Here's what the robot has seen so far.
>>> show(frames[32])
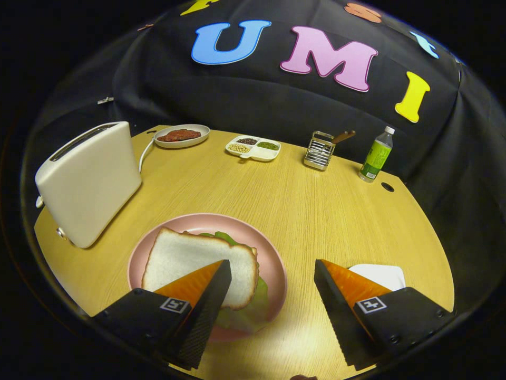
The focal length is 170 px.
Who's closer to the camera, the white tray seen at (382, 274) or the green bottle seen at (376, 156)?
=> the white tray
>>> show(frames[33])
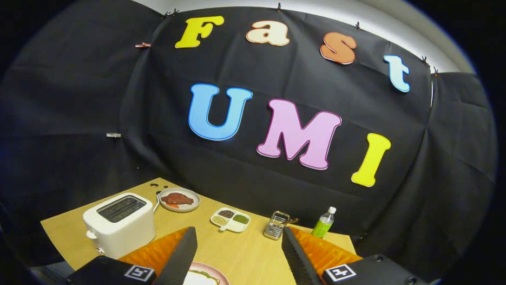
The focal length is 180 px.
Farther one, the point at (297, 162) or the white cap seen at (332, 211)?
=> the point at (297, 162)
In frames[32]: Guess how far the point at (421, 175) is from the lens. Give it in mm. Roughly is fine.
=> roughly 558 millimetres
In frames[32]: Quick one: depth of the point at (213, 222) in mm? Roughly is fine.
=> roughly 253 millimetres
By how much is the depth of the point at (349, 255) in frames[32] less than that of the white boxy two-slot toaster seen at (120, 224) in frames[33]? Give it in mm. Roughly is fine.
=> 48 millimetres
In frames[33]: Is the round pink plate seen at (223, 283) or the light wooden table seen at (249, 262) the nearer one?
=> the round pink plate
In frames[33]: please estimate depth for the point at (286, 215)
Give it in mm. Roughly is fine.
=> roughly 683 millimetres
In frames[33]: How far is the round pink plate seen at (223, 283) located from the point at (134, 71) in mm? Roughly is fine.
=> roughly 1387 millimetres
